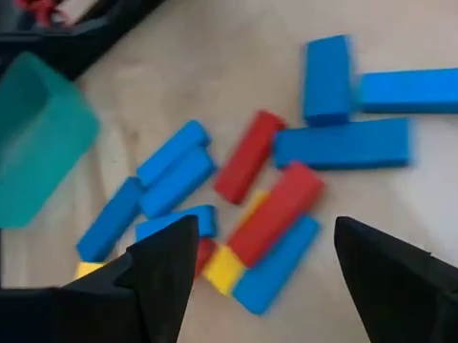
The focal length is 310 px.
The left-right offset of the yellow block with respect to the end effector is 0.9 inches to the left.
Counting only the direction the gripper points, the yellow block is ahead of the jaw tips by 3.3 inches.
